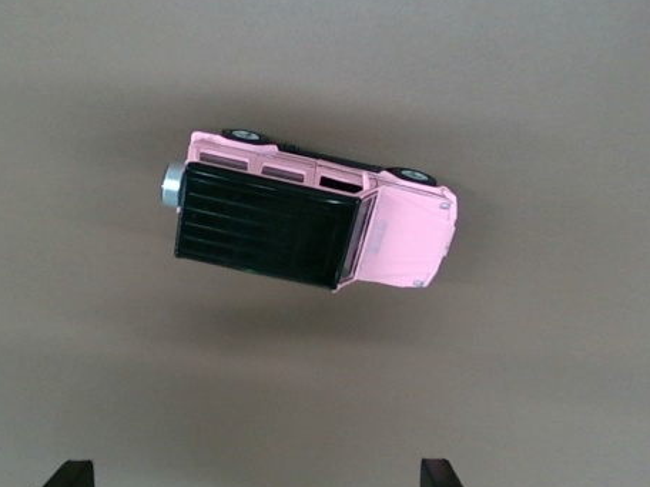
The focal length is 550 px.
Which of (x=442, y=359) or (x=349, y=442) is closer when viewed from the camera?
(x=442, y=359)

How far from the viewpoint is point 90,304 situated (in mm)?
287

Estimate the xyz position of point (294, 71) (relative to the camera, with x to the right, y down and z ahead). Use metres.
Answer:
(-0.014, -0.076, 0.245)

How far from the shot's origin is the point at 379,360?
304 millimetres

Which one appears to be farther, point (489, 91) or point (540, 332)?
point (540, 332)

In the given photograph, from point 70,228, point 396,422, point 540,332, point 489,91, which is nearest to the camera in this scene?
point 489,91

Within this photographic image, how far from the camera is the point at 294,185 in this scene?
22.2 centimetres

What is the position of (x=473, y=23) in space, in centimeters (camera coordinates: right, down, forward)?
(6.2, -9.3, 23.8)

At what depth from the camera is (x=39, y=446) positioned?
0.325 metres

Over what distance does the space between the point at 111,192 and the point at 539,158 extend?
20.3 cm

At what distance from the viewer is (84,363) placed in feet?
0.992

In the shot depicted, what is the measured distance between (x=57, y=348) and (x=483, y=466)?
259mm

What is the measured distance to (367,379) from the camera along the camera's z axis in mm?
308

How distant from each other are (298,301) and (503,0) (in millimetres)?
167

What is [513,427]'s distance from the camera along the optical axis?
1.059 ft

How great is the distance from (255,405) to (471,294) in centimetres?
13.6

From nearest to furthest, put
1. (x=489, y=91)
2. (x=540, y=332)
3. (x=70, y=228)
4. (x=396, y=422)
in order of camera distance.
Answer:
(x=489, y=91) → (x=70, y=228) → (x=540, y=332) → (x=396, y=422)

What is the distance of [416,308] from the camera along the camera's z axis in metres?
0.292

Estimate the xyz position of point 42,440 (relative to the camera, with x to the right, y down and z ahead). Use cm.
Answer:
(-17.3, 12.1, 32.4)

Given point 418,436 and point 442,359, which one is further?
point 418,436

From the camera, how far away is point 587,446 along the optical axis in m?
0.328

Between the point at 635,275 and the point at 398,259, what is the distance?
4.99 inches

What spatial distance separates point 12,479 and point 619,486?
1.245 ft
